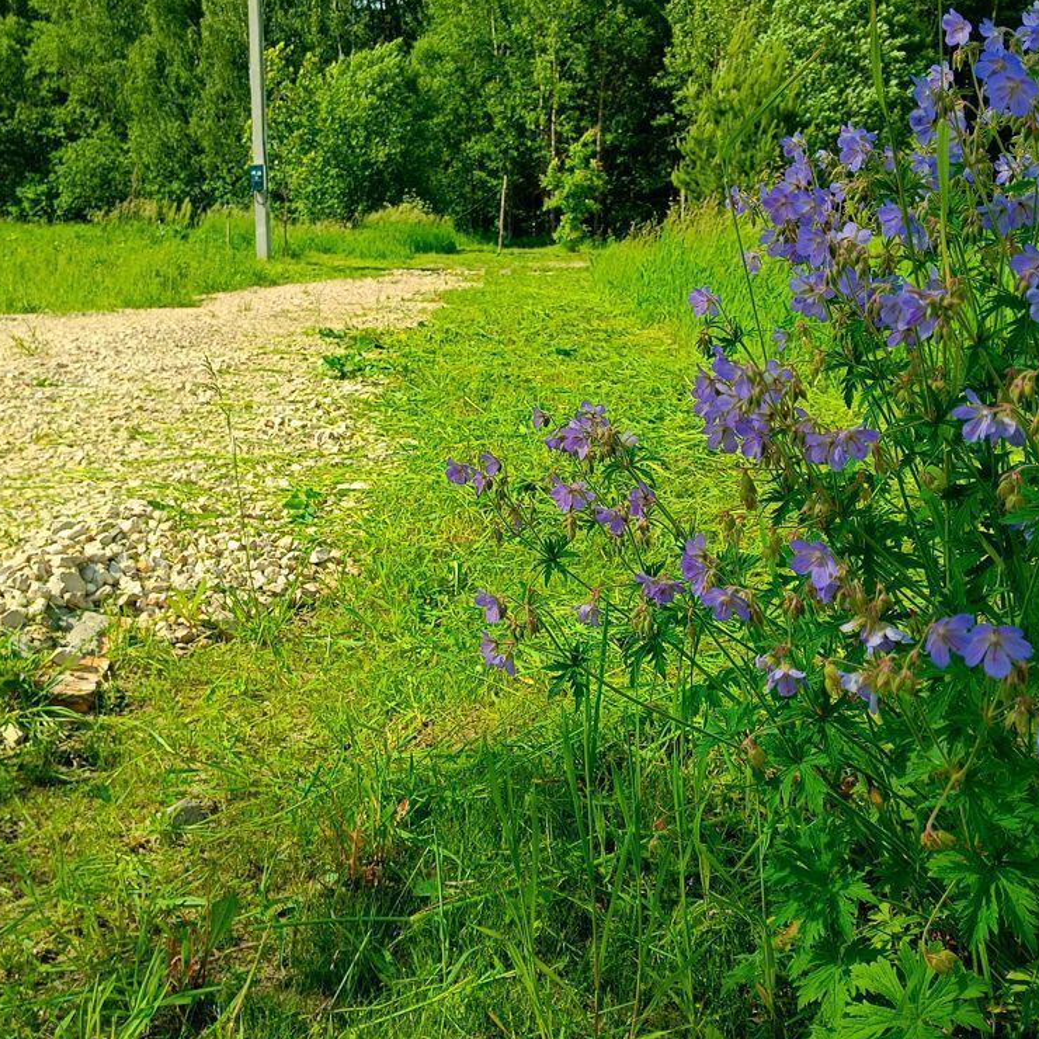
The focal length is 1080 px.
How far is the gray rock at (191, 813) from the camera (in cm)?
193.4
